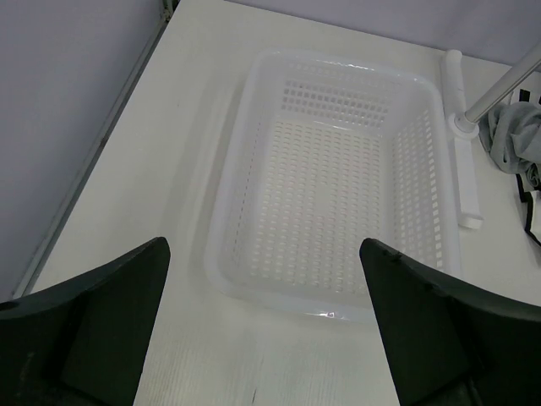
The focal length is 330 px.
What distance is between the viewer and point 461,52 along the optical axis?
660 mm

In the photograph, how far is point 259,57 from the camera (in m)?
0.447

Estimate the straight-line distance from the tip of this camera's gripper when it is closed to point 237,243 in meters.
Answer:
0.247

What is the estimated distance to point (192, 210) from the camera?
450 millimetres

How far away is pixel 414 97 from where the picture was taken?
1.542ft

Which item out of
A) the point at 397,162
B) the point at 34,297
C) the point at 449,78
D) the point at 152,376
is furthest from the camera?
the point at 449,78

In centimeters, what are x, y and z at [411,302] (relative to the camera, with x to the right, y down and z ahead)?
(4.4, 3.0, 10.2)

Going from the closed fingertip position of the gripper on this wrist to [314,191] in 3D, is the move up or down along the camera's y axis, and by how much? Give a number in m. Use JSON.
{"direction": "up", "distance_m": 0.040}

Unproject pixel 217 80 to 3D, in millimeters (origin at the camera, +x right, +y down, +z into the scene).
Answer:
(-92, -213, 559)

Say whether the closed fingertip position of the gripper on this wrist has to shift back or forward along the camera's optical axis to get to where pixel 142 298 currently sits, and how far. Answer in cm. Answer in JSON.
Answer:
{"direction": "back", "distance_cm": 2.9}

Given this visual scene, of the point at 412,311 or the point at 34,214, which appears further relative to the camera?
the point at 34,214

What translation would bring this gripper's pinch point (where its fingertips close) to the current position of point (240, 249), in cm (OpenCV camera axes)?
(-3.7, 3.4, 26.0)

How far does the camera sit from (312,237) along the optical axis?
447 millimetres

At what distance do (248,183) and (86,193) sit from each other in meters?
0.224

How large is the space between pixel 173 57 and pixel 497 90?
515 mm

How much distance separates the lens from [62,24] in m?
0.402

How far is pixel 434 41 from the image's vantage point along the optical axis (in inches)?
25.60

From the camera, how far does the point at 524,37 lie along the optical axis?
0.612 metres

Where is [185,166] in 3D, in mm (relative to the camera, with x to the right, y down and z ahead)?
(-125, -58, 479)

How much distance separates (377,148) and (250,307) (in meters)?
0.315

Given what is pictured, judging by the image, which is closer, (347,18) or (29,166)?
(29,166)

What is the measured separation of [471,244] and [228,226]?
358 mm

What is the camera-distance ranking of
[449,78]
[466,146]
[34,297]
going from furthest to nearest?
[449,78], [466,146], [34,297]

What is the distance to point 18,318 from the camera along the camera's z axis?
0.207ft

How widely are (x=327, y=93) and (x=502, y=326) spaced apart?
47.2 cm

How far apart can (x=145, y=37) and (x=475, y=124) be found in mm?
602

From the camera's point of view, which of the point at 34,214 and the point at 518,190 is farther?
the point at 518,190
